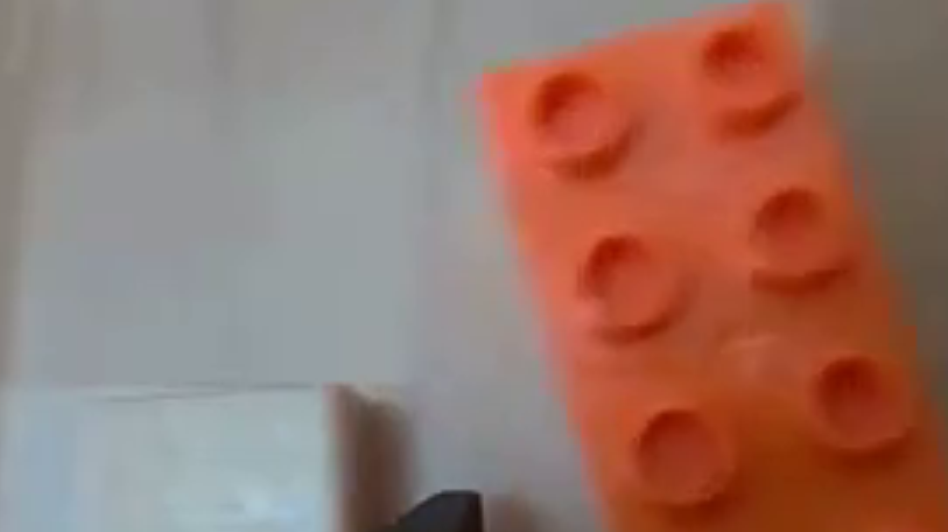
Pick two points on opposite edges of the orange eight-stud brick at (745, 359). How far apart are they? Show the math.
Actual size ≈ 3.2 cm
Opposite edges: (566, 417), (900, 311)
Size in the image = √((900 - 566)² + (417 - 311)²) = 350 px
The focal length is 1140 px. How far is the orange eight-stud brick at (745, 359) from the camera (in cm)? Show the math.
Distance from the camera = focal length × actual size / size in the image = 1140 × 3.2 / 350 = 10.4 cm
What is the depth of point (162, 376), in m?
0.122
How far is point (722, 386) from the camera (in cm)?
10.2
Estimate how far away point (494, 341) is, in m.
0.124
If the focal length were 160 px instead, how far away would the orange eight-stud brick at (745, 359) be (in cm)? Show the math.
Distance from the camera = focal length × actual size / size in the image = 160 × 3.2 / 350 = 1.5 cm
